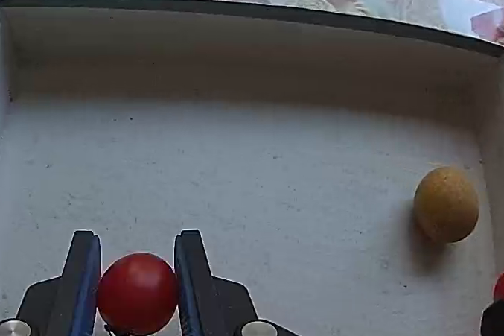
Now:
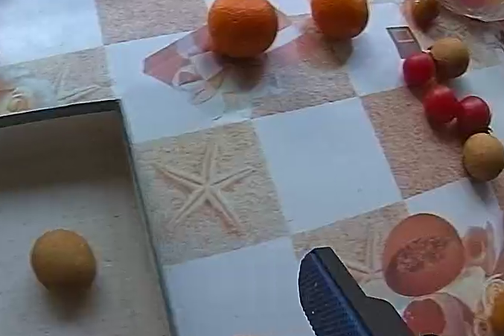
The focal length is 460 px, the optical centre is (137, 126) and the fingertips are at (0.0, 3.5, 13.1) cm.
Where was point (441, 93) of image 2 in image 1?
out of view
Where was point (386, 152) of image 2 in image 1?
out of view
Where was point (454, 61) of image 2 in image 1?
out of view
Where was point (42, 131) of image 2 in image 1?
[411, 53]
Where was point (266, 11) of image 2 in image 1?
out of view
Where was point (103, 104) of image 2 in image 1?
[493, 46]
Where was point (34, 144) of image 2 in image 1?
[387, 66]
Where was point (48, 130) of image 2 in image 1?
[416, 55]
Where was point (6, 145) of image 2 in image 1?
[358, 57]
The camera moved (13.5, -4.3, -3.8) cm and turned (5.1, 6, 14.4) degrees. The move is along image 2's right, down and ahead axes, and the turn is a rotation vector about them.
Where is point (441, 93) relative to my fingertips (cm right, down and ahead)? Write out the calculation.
Same point in image 1: out of view, so can't triangulate
Estimated depth ≈ 21.4 cm
Right of the camera ≈ 16.8 cm
Down from the camera ≈ -1.8 cm
Offset = (right, down, depth) − fingertips = (16.8, -1.8, 21.4) − (0.0, 3.5, 13.1) = (16.8, -5.3, 8.3) cm
Between the fingers? no
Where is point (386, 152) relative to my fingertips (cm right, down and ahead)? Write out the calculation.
Same point in image 1: out of view, so can't triangulate
Estimated depth ≈ 21.9 cm
Right of the camera ≈ 13.2 cm
Down from the camera ≈ 1.4 cm
Offset = (right, down, depth) − fingertips = (13.2, 1.4, 21.9) − (0.0, 3.5, 13.1) = (13.2, -2.1, 8.8) cm
Between the fingers? no
